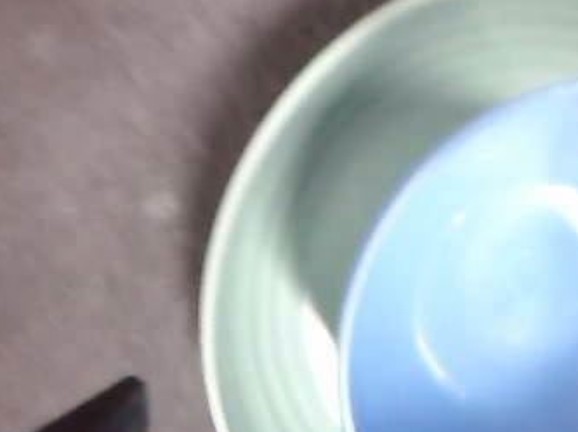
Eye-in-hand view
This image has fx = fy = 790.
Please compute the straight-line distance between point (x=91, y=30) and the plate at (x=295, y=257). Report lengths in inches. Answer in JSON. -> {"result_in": 3.3}
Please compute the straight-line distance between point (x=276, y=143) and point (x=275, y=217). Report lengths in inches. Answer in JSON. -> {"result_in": 1.1}
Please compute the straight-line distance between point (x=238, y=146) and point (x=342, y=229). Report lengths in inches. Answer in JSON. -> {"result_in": 1.6}
